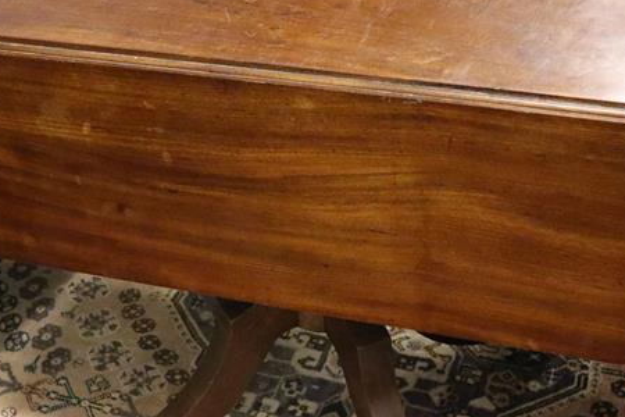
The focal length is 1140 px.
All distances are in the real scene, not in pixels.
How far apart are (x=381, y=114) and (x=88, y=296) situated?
3.05 feet

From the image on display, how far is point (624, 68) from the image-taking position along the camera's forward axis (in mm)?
1004

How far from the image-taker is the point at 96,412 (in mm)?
1603

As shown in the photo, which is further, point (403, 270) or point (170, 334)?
point (170, 334)

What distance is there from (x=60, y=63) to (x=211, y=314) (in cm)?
74

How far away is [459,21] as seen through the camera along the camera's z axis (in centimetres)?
110

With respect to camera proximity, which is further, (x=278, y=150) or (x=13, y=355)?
(x=13, y=355)

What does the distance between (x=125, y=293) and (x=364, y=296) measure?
0.77 m

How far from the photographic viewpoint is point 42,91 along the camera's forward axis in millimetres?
1124

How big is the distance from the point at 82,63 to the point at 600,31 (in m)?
0.49

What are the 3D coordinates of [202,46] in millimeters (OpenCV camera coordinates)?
(-105, -153, 1076)

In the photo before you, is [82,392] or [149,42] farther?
[82,392]

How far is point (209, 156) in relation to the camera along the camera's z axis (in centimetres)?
110

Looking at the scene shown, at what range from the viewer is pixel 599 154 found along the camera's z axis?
977mm

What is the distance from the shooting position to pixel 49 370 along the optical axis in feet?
5.50

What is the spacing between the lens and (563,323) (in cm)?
108

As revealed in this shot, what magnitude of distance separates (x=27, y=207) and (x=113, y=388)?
0.50 metres

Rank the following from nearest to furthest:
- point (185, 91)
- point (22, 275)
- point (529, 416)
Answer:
point (185, 91) → point (529, 416) → point (22, 275)

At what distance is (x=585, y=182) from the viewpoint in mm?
997

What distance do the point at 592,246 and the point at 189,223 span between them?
395 millimetres

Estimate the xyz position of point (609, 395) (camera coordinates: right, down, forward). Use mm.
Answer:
(413, 261, 1613)

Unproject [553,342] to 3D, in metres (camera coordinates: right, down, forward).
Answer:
(0.23, 0.13, 1.10)

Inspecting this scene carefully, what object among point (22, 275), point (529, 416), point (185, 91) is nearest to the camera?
point (185, 91)
